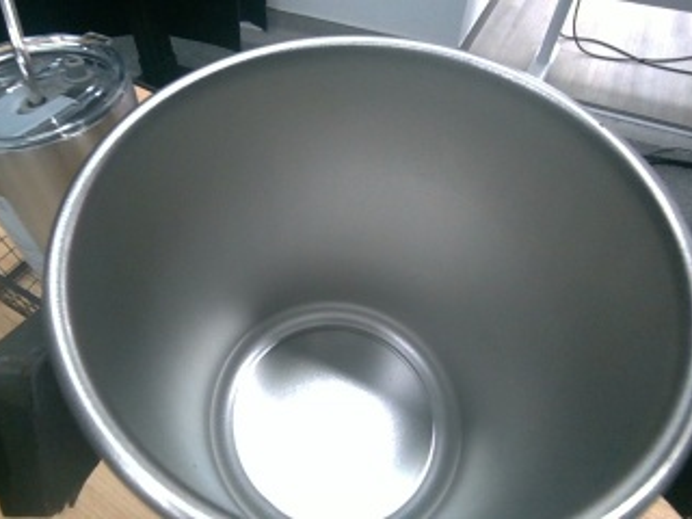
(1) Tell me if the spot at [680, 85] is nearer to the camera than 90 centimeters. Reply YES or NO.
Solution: NO
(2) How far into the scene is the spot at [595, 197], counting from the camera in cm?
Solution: approx. 9 centimeters
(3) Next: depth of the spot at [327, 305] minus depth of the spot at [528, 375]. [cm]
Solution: approx. 3 centimeters
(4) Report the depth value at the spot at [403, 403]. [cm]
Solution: approx. 12 centimeters
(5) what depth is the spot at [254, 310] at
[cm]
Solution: approx. 12 centimeters
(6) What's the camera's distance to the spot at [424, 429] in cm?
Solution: approx. 12 centimeters
